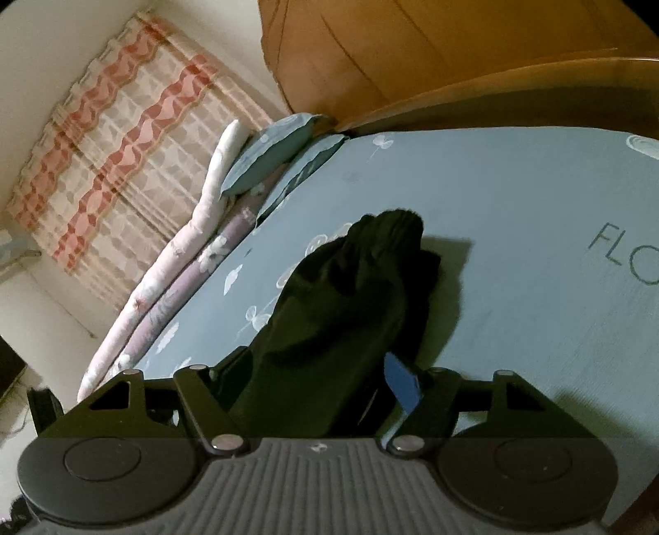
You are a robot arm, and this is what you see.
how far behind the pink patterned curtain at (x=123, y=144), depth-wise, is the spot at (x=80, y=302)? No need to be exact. about 39 cm
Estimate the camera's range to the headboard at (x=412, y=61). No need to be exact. about 34 cm
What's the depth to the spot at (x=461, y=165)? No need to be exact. about 31 cm
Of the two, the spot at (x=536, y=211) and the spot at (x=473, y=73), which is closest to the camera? the spot at (x=536, y=211)
